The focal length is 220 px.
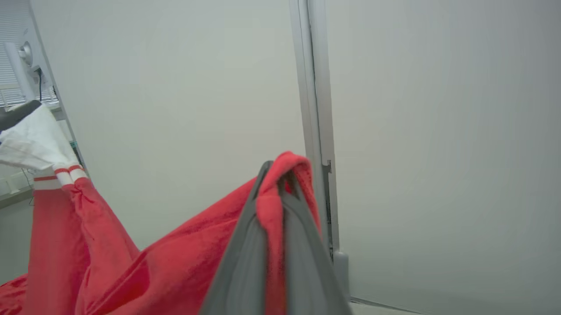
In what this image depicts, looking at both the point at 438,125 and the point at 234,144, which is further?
the point at 234,144

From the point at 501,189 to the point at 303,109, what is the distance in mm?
437

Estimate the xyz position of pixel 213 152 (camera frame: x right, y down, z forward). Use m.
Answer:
(-0.194, -0.007, 0.639)

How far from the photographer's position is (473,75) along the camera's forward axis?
368 mm

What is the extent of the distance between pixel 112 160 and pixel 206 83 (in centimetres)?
57.2

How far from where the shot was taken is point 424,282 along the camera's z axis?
0.529 m

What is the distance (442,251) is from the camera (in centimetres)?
48.8

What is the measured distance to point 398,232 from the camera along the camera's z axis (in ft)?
1.684

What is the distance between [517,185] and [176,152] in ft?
2.811

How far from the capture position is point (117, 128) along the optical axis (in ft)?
2.502

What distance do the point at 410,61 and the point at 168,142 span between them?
0.690 meters

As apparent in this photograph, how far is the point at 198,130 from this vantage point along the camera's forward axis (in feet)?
2.075

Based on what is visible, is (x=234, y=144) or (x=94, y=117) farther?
(x=94, y=117)

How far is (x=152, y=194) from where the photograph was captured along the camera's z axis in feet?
2.660

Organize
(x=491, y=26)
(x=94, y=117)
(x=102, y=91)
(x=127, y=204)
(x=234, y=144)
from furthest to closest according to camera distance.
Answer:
(x=127, y=204)
(x=94, y=117)
(x=102, y=91)
(x=234, y=144)
(x=491, y=26)

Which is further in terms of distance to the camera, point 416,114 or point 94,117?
point 94,117

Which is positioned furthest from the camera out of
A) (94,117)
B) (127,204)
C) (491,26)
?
(127,204)

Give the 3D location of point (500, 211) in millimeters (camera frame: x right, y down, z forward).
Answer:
(457, 118, 418)

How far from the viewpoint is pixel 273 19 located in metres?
0.466

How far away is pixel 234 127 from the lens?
0.585 meters

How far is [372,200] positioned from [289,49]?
1.318ft

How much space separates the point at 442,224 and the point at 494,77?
0.315m

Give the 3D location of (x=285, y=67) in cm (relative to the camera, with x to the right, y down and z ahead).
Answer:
(1.5, -20.0, 48.8)
